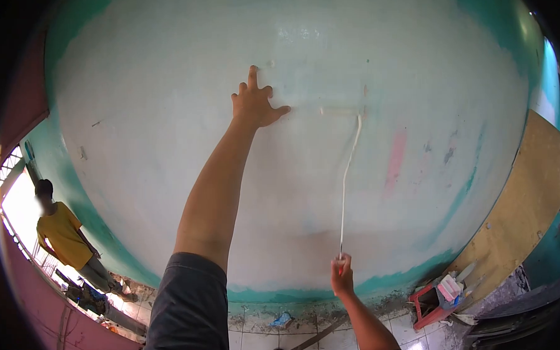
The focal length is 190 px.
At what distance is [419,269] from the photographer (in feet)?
3.567

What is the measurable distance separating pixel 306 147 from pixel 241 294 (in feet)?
4.079

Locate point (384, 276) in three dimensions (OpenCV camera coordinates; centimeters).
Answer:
(72.8, 70.9, 106.9)

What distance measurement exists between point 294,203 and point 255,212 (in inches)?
6.13

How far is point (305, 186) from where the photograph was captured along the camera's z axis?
66.5cm

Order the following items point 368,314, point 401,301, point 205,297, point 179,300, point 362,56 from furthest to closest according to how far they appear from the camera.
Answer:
point 401,301
point 362,56
point 368,314
point 205,297
point 179,300

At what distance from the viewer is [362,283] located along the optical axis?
44.22 inches

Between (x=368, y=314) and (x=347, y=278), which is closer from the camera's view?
(x=368, y=314)

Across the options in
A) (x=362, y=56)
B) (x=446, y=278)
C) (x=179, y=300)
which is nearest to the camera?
(x=179, y=300)

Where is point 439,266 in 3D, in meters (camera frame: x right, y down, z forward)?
(1.448, 0.822, 1.147)

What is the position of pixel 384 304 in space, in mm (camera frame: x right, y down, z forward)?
(885, 1108, 1182)

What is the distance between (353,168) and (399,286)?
1.429m

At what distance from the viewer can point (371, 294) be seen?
4.081 feet

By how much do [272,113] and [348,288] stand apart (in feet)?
1.733

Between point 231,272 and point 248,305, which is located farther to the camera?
point 248,305

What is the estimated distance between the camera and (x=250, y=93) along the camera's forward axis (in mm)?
403

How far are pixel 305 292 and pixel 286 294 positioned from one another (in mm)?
144

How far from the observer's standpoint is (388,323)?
1.056 meters

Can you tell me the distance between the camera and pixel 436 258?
40.33 inches

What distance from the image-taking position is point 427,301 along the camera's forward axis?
100.5 centimetres

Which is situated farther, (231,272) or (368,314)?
(231,272)

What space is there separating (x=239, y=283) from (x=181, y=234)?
108.0cm

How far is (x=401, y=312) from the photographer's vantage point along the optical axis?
1.101 meters
